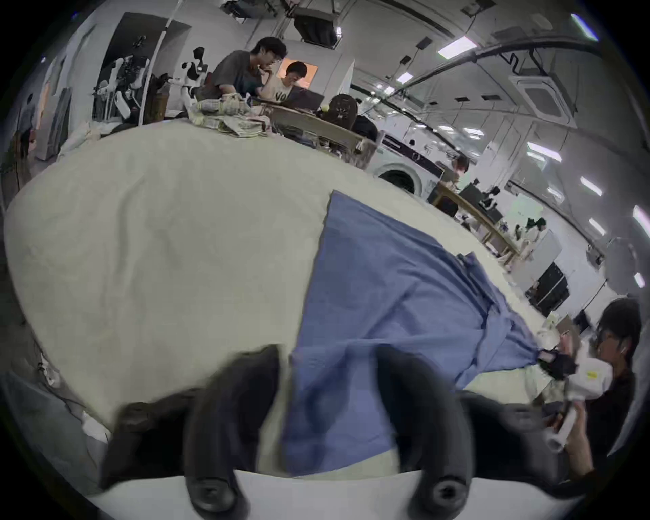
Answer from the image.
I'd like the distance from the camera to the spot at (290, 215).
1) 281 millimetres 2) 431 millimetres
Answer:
1
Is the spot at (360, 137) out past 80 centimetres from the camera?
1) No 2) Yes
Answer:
2
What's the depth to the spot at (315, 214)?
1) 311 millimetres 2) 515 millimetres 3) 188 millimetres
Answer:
1
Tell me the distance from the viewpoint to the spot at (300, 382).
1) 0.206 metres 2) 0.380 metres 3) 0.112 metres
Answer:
3
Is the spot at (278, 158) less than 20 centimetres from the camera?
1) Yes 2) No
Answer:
2
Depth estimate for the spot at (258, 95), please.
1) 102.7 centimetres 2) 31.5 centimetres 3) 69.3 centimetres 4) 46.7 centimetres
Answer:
1
